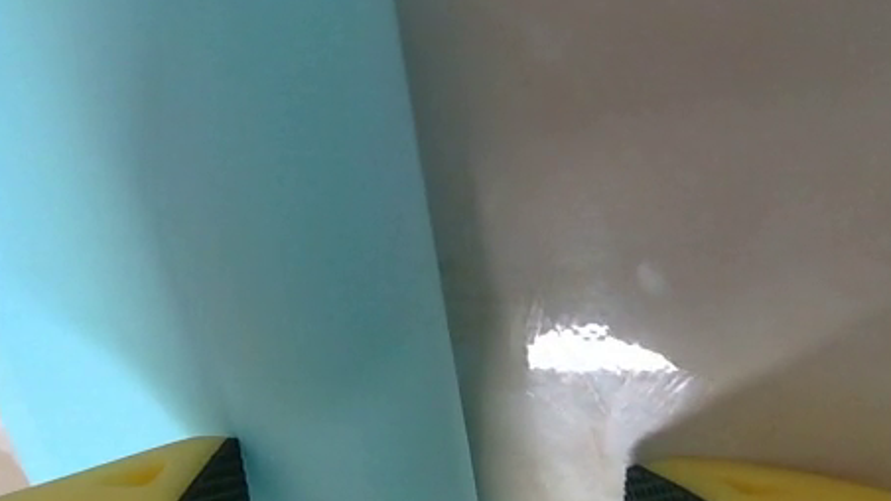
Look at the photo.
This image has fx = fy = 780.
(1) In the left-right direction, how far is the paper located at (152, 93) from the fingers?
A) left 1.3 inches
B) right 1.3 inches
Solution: A
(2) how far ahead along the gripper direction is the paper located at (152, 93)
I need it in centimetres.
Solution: 1.0 centimetres
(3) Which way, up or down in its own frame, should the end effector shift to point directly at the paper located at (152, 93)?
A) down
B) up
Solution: B
